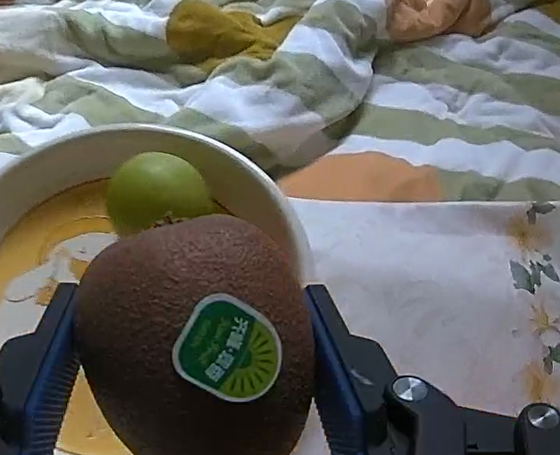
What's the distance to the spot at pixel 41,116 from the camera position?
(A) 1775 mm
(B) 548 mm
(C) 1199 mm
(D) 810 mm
B
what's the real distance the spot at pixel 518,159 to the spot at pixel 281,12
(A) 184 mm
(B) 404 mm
B
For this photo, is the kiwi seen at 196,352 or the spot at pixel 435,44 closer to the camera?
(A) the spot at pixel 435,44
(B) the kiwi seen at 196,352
B
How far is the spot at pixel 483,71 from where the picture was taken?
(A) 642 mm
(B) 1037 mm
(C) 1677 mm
A
